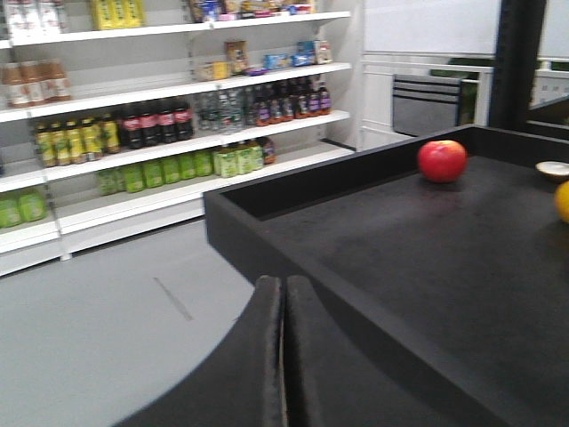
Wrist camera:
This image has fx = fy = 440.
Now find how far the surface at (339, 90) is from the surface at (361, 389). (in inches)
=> About 120.1 inches apart.
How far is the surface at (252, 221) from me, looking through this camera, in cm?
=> About 65.4 centimetres.
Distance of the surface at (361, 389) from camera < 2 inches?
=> nope
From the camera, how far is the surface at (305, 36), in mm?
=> It's roughly 2963 millimetres from the lens.
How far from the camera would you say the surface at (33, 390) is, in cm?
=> Roughly 139.3 centimetres from the viewpoint.
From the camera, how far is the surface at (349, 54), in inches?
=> I'd say 112.5 inches.
